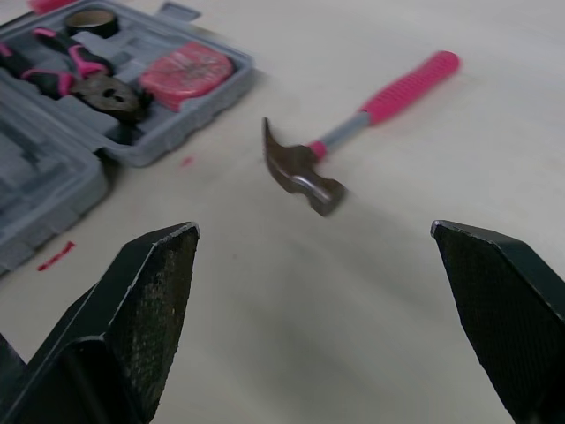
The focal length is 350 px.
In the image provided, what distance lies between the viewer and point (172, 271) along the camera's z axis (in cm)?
8.0

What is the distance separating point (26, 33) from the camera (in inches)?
10.86

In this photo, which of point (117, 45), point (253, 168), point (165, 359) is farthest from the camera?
point (117, 45)

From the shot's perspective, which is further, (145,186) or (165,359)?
(145,186)

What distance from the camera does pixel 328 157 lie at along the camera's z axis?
0.664 feet

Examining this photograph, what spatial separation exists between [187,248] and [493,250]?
0.073 metres

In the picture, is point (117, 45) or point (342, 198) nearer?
point (342, 198)

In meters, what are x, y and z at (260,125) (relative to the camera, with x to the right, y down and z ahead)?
(-0.013, -0.054, 0.220)

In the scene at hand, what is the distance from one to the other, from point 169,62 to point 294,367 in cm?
21.2

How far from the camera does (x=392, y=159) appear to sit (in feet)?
0.656

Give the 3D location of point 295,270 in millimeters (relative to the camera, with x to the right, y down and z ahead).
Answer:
(6, 27, 160)

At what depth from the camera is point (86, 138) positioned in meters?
0.201

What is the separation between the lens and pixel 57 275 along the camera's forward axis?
166 millimetres

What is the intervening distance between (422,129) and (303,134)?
74mm

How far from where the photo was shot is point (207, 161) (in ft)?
0.671

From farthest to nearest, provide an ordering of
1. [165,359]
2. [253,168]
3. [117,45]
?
[117,45]
[253,168]
[165,359]

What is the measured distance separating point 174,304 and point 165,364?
13mm

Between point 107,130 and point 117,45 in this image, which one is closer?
point 107,130

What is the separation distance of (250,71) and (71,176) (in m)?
0.128

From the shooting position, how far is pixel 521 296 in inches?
2.51

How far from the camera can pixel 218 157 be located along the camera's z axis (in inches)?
8.10

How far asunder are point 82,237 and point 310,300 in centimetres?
12.1

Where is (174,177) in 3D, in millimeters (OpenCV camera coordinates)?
(-61, -19, 198)
